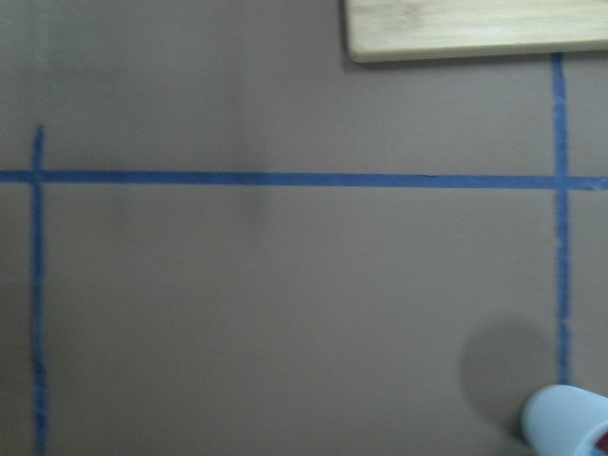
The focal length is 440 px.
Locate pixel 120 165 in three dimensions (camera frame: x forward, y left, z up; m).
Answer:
(0.343, 0.143, 0.050)

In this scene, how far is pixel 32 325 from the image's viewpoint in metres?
0.345

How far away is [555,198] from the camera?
330mm

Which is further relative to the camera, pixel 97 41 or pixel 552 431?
pixel 97 41

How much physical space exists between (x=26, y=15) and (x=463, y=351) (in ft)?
1.403

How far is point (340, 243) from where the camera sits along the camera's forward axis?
1.103ft

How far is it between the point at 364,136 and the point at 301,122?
49mm

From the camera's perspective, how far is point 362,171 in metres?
0.336

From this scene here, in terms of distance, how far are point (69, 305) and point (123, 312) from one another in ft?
0.142

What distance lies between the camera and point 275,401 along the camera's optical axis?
1.108ft

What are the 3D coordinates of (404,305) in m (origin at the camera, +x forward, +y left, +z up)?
(0.334, -0.075, -0.057)

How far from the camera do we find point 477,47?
32.0cm

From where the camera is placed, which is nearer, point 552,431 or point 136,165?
point 552,431

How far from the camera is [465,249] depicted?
13.08 inches

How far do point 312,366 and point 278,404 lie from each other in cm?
3.9

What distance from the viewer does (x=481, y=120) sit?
1.090 feet

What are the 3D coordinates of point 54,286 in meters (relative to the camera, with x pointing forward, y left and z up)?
(0.345, 0.195, -0.044)

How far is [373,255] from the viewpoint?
13.19 inches

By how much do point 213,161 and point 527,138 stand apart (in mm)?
238

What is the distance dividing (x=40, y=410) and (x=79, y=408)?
32mm

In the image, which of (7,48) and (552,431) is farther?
(7,48)
